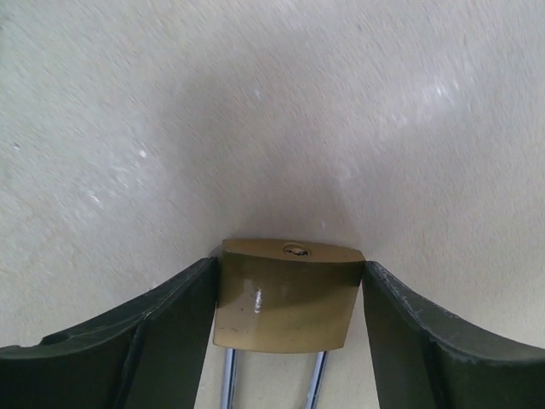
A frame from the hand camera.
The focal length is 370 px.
the spot at (362, 143) depth value = 14 centimeters
range the spot at (275, 298) to the spot at (342, 234) = 4 centimeters
the spot at (152, 326) or the spot at (329, 313) in front = The spot at (152, 326)
the spot at (342, 234) distance to camera = 15 centimeters
the spot at (481, 222) distance from lens = 15 centimeters
the spot at (275, 298) z-depth = 14 centimeters
